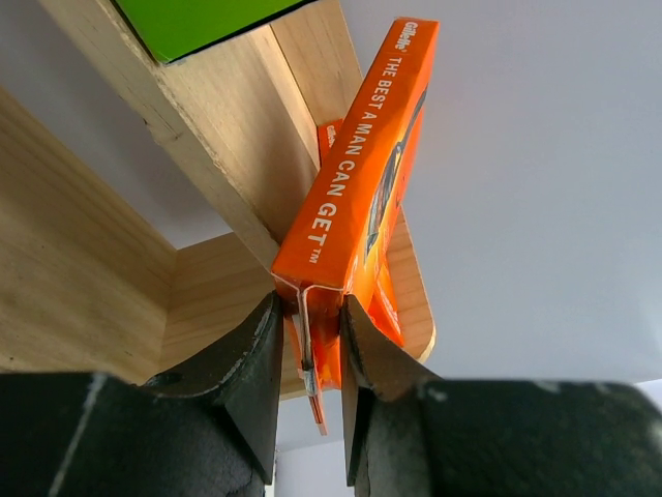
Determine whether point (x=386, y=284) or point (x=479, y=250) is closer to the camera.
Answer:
point (x=386, y=284)
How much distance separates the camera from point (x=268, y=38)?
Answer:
about 27.7 centimetres
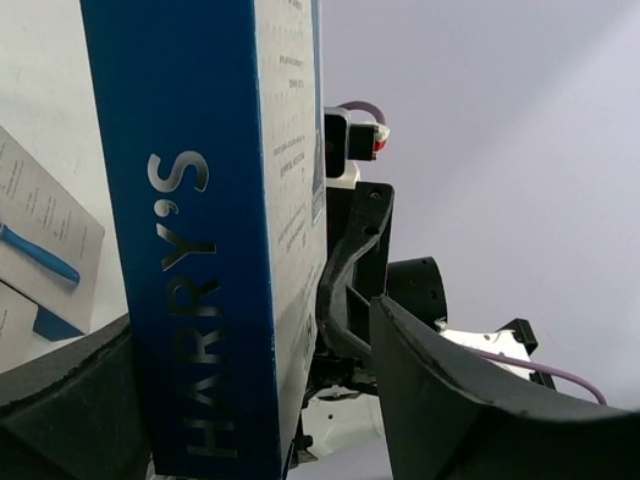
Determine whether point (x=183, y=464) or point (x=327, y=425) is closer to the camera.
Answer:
point (x=183, y=464)
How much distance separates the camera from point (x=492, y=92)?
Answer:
about 86.7 centimetres
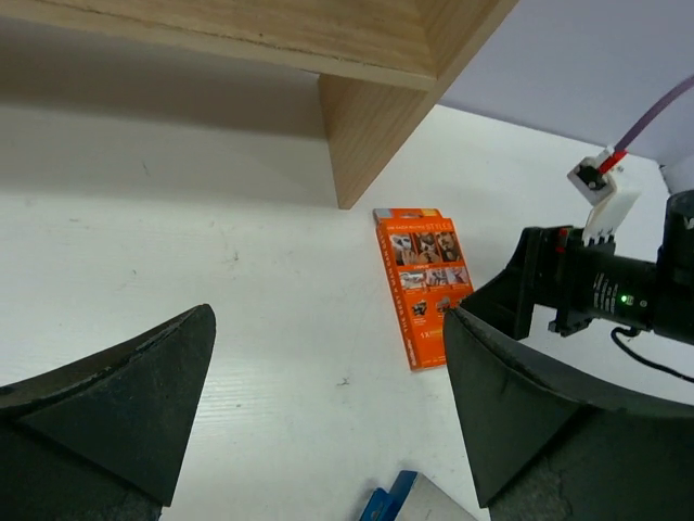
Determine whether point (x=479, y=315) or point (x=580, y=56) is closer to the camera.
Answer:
point (x=479, y=315)
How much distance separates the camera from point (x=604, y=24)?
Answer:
about 55.0 centimetres
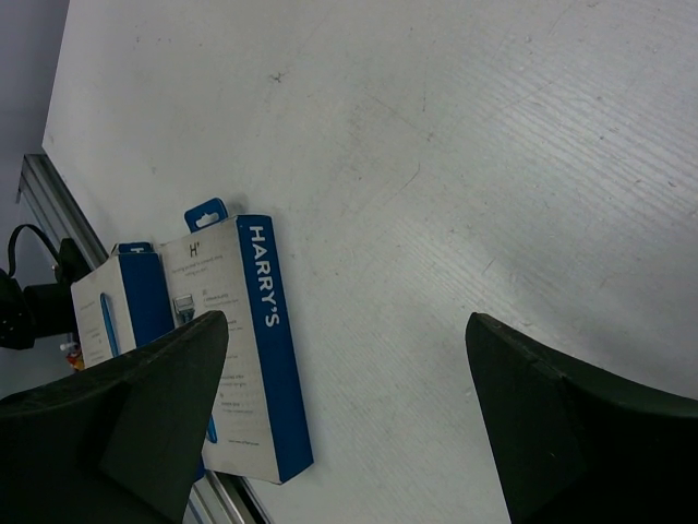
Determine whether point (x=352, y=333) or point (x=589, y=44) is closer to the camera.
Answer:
point (x=589, y=44)
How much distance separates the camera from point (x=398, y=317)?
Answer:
about 26.3 centimetres
